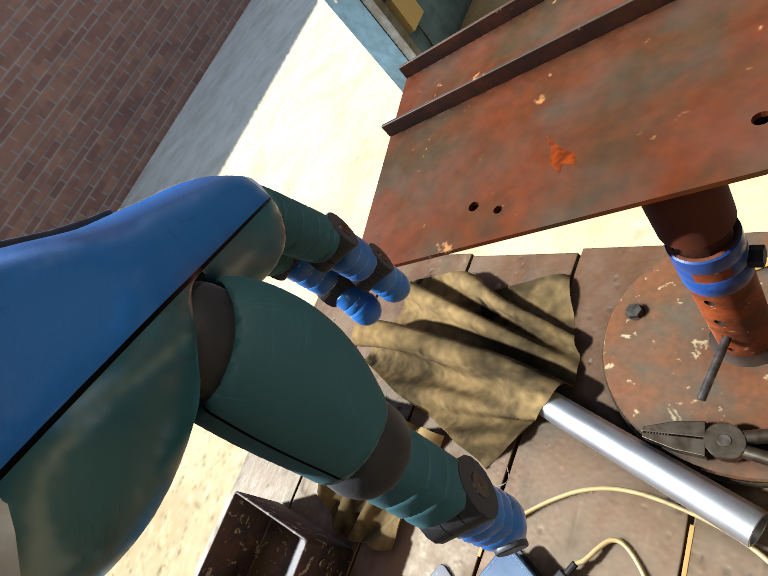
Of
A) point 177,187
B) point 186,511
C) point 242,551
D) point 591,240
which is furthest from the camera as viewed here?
point 186,511

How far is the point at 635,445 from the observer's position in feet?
1.211

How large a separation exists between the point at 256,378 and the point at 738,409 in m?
0.387

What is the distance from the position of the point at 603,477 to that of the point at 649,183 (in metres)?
0.272

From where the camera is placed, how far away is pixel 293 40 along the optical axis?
170.38 inches

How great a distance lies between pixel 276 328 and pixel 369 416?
28 mm

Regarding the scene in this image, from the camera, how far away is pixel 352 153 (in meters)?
2.509

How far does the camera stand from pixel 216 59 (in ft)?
20.786

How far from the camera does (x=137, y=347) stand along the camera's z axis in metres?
0.065

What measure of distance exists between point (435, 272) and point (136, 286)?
0.580m

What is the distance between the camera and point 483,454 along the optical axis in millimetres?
467

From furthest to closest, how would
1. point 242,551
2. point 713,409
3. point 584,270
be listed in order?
point 242,551
point 584,270
point 713,409

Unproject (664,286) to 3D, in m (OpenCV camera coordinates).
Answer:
(0.242, -0.001, 0.425)

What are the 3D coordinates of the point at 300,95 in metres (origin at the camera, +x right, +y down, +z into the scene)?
(-0.590, -1.361, 3.481)

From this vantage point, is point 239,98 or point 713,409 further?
point 239,98

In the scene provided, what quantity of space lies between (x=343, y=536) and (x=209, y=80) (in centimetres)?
643.1

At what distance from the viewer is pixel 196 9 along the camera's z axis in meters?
6.322

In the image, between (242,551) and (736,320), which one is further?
(242,551)

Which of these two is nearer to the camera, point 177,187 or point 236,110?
point 177,187

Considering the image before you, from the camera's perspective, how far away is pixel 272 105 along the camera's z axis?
3.798 m

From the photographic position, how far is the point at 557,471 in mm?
420

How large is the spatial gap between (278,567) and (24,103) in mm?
6228

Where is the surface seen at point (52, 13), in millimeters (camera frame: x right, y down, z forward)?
(-3546, -2937, 5267)
